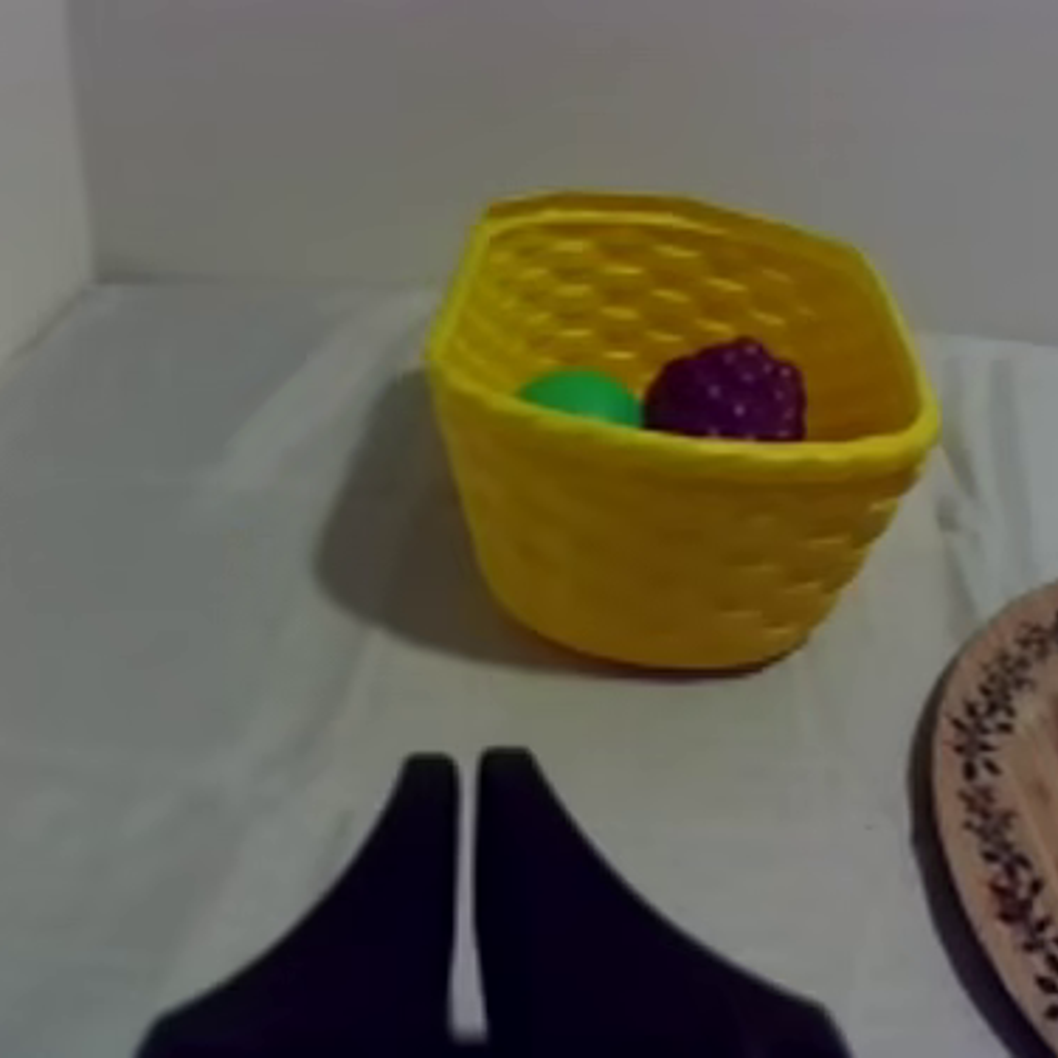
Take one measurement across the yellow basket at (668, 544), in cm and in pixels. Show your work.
Real size ≈ 16.8 cm
Opposite edges: (428, 372), (899, 494)
Size in pixels = √((899 - 428)² + (494 - 372)²) = 487 px
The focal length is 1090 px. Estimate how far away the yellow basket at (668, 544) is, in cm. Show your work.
Depth = focal length × real size / size in pixels = 1090 × 16.8 / 487 = 37.6 cm
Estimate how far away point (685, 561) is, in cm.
35.8
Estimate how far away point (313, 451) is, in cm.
53.6
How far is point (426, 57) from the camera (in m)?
0.616
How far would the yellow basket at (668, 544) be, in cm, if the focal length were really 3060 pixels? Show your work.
Depth = focal length × real size / size in pixels = 3060 × 16.8 / 487 = 105.6 cm
